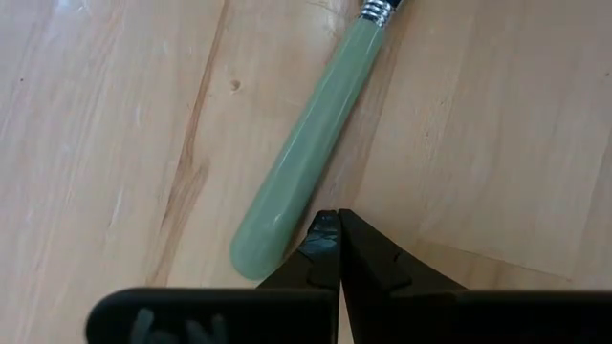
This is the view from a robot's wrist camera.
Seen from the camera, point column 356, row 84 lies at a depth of 100mm.
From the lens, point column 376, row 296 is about 64mm away.
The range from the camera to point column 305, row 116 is 102mm.
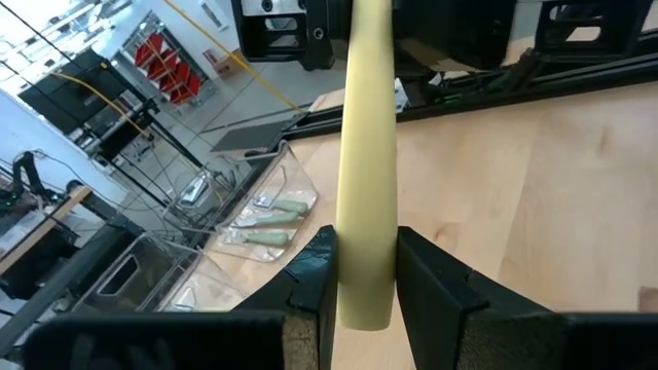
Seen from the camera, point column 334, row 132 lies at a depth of 706mm.
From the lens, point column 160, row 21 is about 4826mm away.
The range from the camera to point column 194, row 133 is 4669mm.
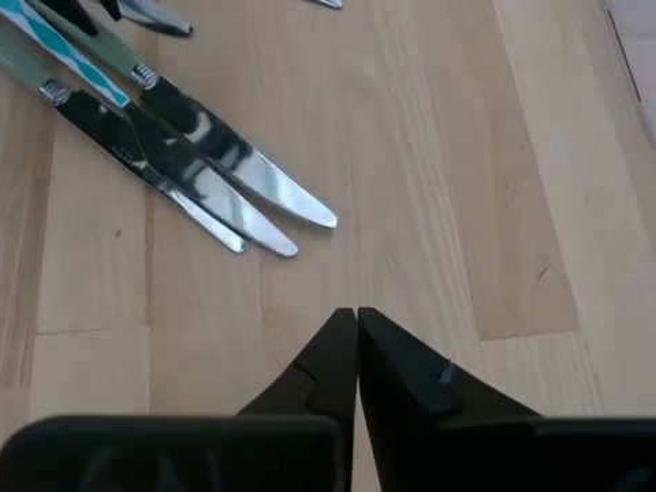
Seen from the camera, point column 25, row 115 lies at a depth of 205mm.
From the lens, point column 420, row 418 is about 62mm away.
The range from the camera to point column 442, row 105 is 228mm.
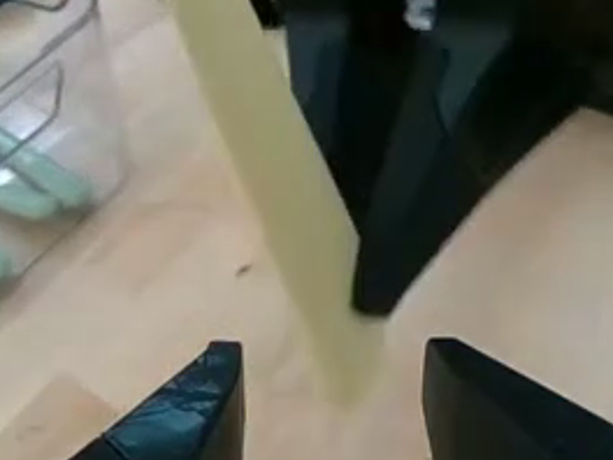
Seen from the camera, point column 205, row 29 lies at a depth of 104mm.
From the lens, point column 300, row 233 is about 131mm away.
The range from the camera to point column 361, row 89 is 166mm.
